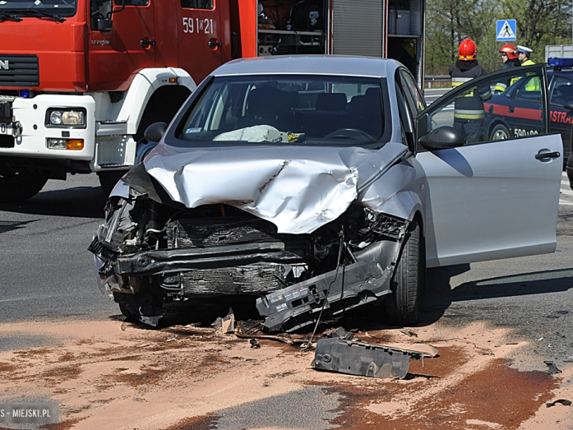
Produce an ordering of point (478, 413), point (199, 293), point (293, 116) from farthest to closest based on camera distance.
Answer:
1. point (293, 116)
2. point (199, 293)
3. point (478, 413)

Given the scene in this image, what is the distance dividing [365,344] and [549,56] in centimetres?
2702

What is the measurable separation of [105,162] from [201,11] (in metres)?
2.42

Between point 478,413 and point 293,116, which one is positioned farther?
point 293,116

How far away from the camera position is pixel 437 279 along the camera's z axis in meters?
7.26

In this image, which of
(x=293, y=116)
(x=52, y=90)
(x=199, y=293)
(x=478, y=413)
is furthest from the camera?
(x=52, y=90)

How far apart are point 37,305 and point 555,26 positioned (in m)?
52.7

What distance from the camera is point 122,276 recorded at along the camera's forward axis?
17.1 ft

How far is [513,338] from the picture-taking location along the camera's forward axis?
5.36 meters

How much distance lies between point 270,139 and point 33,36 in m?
4.27

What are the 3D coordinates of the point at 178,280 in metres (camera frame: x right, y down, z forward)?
(-0.65, 0.40, 5.20)

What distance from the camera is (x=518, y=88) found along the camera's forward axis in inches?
253

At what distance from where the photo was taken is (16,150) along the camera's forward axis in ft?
30.6

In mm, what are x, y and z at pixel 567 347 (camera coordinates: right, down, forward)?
(1675, 789, 5162)

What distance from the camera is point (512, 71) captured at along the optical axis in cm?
633

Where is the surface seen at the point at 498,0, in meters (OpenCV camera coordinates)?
(13.23, -13.38, 53.98)

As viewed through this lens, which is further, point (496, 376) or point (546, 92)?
point (546, 92)

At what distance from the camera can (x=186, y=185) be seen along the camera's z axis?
504 centimetres

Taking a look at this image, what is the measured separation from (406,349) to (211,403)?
1.34m

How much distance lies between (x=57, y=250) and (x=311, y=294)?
13.3ft

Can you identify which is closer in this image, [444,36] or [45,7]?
[45,7]

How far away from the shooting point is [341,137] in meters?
5.98

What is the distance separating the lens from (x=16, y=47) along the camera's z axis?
9.30m
